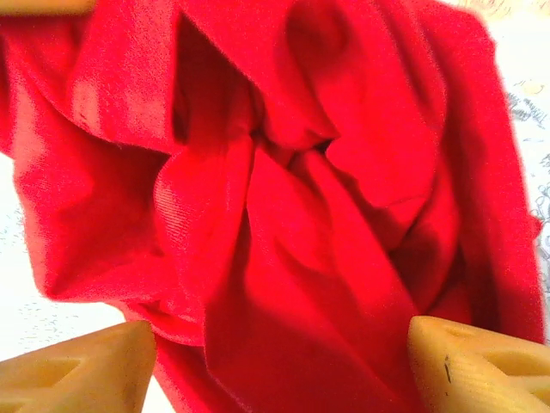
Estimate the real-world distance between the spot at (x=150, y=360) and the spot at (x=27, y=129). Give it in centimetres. 7.4 cm
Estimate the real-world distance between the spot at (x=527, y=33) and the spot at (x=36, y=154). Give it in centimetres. 29.2 cm
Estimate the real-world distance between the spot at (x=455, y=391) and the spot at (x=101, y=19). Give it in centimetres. 12.0 cm
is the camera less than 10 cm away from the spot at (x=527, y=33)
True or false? False
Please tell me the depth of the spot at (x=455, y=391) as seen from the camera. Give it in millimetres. 71 mm
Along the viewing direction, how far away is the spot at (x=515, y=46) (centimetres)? 22.6 cm
